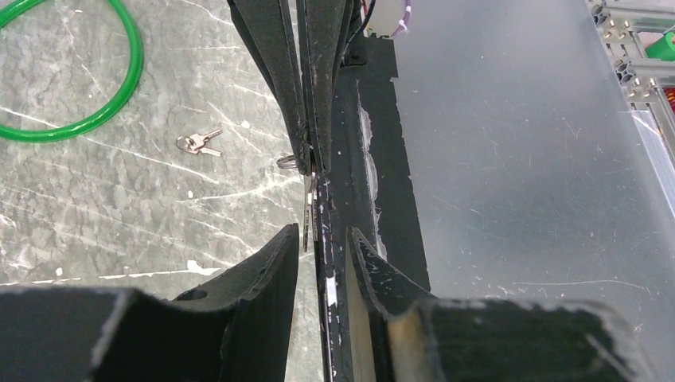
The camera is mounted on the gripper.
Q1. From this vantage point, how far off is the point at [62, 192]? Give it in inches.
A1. about 14.2 inches

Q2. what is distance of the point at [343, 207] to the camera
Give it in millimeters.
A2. about 404 millimeters

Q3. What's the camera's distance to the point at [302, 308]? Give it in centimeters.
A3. about 36.3 centimeters

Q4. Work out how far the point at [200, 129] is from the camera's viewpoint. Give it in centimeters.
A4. about 40.9 centimeters

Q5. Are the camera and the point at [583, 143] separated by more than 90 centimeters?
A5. no

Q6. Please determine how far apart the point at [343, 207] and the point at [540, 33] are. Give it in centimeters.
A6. about 45.5 centimeters

